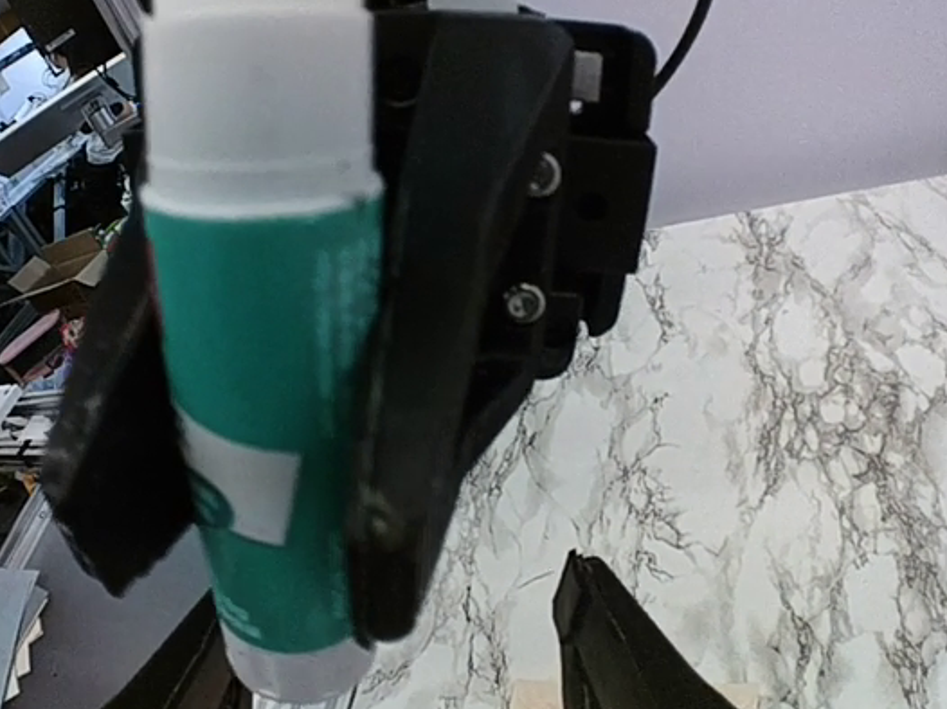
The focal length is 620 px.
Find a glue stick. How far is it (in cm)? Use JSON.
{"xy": [261, 195], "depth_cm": 4.2}
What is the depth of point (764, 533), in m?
0.358
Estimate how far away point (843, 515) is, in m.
0.335
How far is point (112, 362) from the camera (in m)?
0.048
